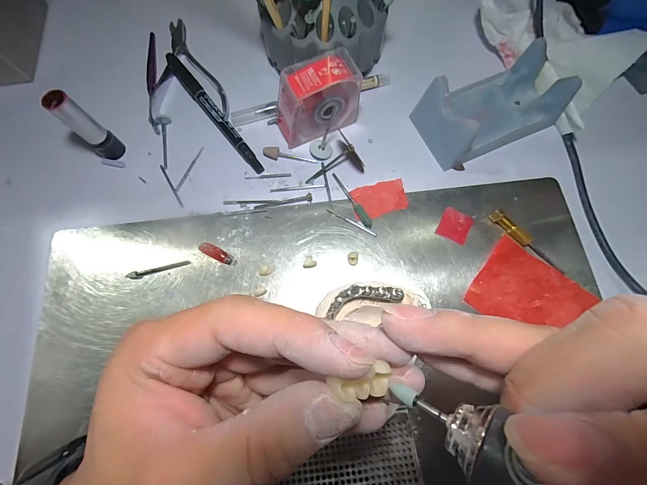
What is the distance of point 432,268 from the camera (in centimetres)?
21.9

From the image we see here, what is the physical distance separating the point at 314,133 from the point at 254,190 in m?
0.071

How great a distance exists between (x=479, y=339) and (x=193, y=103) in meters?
0.284

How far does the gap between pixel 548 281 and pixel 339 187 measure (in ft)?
0.554

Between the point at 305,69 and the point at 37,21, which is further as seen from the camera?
the point at 37,21

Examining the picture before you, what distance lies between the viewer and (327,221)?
23.0 centimetres

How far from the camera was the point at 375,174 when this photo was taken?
243mm

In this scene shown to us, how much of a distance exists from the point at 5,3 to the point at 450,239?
423 millimetres

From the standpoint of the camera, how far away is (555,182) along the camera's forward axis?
238 millimetres

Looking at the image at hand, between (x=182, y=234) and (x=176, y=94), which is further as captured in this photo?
(x=176, y=94)

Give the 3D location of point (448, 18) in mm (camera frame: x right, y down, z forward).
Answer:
(123, -221, 290)

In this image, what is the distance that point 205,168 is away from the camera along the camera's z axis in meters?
0.246

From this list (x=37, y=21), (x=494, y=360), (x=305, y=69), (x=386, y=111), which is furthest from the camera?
(x=37, y=21)

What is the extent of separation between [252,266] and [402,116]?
7.13 inches

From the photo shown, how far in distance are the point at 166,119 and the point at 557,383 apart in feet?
0.985

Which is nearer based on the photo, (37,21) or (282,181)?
(282,181)

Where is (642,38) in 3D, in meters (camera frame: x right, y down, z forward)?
(0.271, -0.173, 0.251)

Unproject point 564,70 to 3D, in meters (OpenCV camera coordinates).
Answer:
(0.221, -0.158, 0.271)

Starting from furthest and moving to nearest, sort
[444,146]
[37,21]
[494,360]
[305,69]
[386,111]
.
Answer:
1. [37,21]
2. [386,111]
3. [444,146]
4. [305,69]
5. [494,360]

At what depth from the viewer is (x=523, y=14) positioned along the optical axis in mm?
235

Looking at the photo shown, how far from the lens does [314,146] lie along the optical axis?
245 mm

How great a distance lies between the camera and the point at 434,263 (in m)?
0.220

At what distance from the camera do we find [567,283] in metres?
0.211
